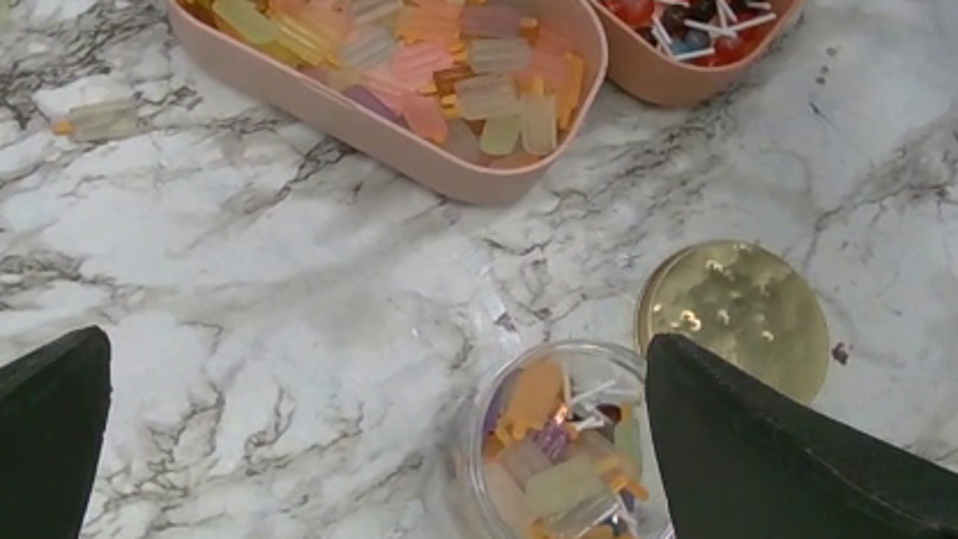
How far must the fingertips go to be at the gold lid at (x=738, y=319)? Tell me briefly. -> It's 28.0cm.
